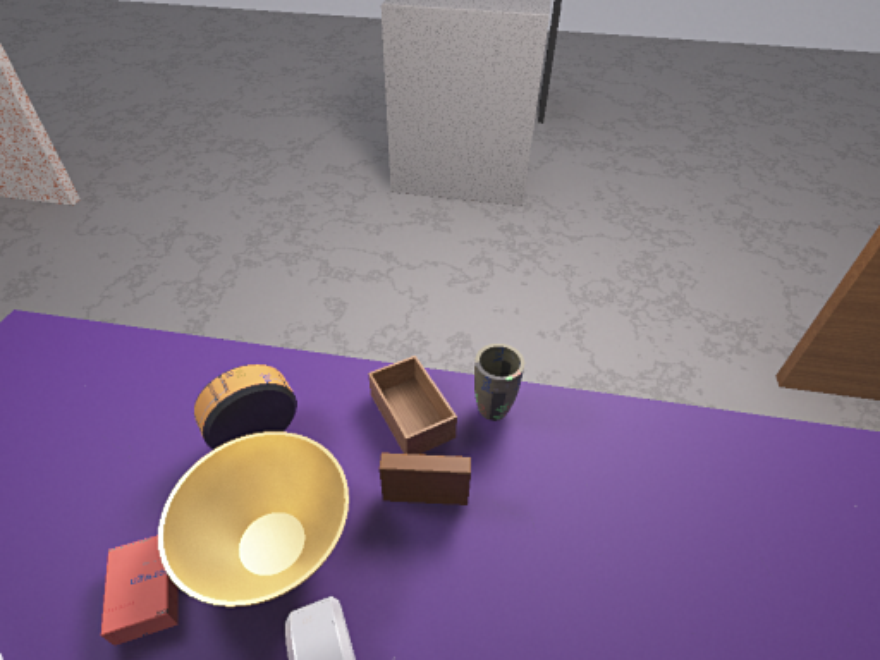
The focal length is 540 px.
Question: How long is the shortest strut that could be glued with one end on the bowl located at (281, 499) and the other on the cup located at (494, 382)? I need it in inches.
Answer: 5.8

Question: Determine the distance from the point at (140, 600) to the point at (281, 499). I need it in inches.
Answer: 4.7

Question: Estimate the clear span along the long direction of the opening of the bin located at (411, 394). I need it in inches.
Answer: 3.3

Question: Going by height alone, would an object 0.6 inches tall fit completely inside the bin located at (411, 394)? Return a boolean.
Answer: True

